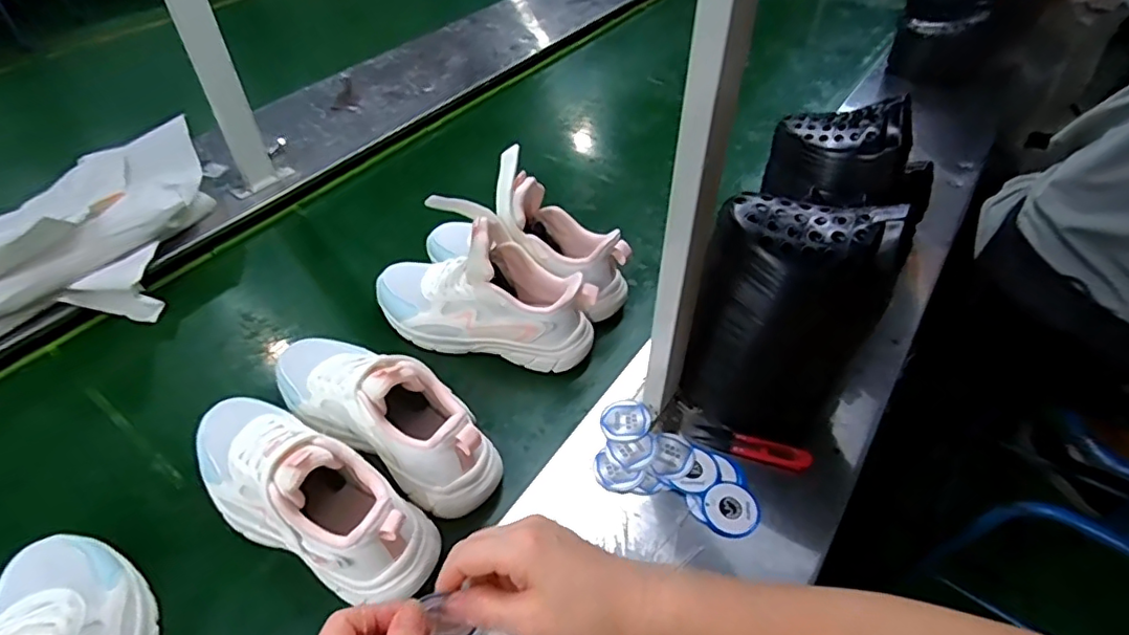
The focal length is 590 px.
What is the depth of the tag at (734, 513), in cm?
50.7
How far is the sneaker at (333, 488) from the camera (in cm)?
49.5
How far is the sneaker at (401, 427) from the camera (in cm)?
54.6
